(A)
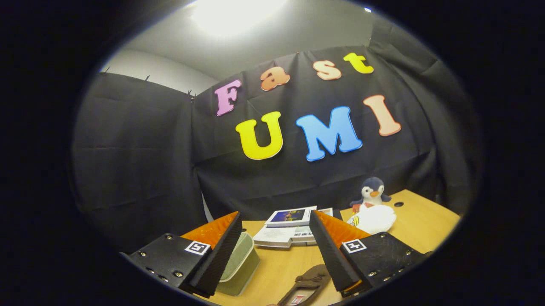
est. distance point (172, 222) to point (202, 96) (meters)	1.286
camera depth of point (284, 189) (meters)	0.850
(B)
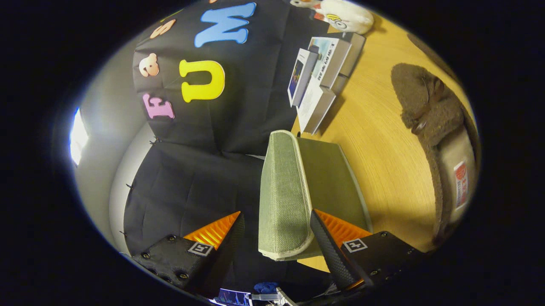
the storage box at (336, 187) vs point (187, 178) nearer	storage box at (336, 187)
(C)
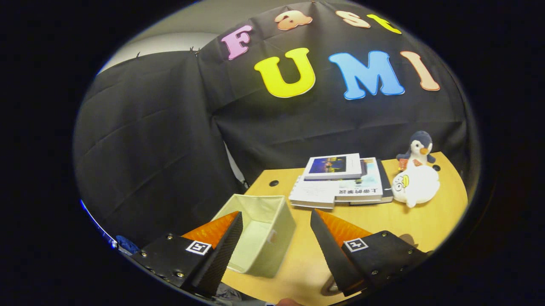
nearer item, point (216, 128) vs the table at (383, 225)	table at (383, 225)
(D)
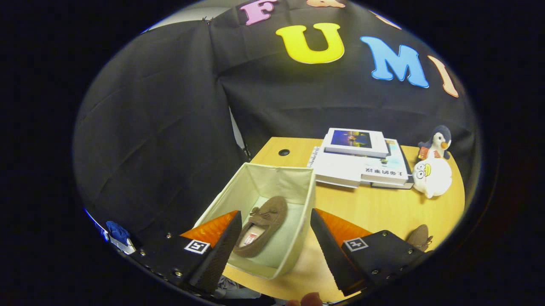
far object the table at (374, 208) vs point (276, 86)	point (276, 86)
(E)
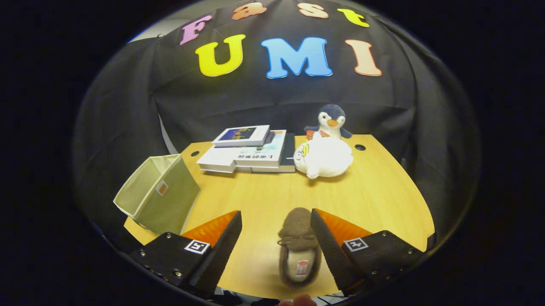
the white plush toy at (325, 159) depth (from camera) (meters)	0.394
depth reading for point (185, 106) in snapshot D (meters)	0.597
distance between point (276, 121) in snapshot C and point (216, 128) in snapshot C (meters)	0.494
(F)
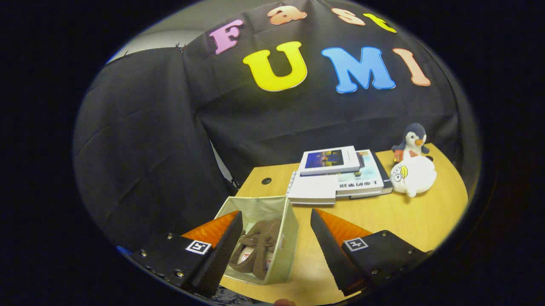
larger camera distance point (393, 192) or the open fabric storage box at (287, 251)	point (393, 192)
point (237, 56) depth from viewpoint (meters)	0.566
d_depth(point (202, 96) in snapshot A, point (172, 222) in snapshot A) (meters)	0.439
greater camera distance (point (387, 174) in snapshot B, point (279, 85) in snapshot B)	point (279, 85) in snapshot B
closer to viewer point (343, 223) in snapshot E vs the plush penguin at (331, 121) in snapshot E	point (343, 223) in snapshot E
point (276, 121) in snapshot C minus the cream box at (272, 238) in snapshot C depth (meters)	0.508
